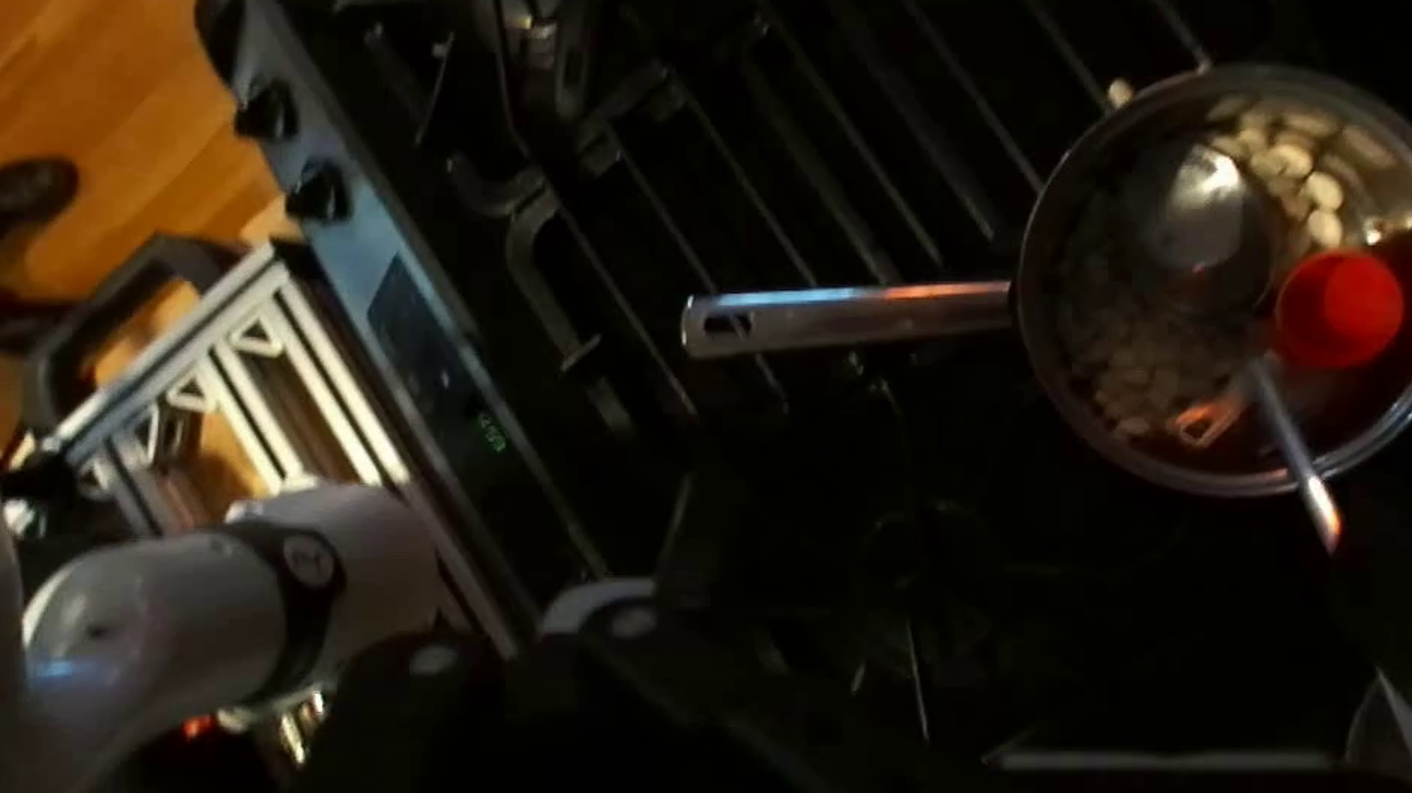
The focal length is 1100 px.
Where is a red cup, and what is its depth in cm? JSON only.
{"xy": [1337, 306], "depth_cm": 50.1}
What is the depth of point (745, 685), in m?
0.098
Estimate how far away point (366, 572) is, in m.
0.778
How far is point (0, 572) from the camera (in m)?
0.510
